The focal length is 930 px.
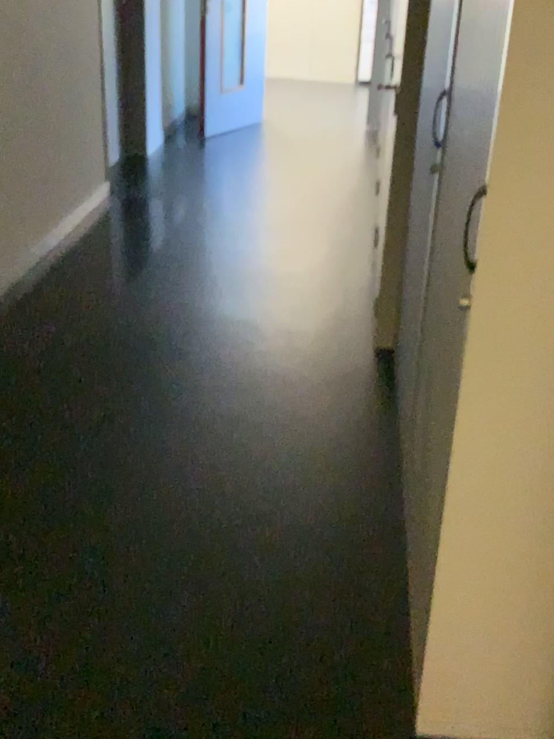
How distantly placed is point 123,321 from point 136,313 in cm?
10

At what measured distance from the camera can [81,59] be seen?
191 inches

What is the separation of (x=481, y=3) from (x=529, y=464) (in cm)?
93

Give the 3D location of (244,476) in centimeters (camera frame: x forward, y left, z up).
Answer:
(283, 10, -33)

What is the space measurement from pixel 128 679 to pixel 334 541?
28.1 inches

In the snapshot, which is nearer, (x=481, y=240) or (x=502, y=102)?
(x=502, y=102)

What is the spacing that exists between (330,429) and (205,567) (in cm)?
83

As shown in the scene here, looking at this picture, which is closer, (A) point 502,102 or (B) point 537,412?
(A) point 502,102

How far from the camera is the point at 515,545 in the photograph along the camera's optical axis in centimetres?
171

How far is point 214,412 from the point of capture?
318cm

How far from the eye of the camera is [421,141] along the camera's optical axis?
298 centimetres

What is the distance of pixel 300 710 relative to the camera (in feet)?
6.57

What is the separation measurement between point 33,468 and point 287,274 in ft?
6.35

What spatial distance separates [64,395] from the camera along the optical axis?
3262 millimetres

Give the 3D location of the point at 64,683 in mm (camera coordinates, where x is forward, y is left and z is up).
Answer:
(2063, 469, -692)

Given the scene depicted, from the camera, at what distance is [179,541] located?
2.53m

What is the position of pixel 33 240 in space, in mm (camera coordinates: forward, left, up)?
(4355, 1130, 601)

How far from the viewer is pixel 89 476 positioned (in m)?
2.80

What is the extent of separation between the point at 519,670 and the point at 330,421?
4.65ft

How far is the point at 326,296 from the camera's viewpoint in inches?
165
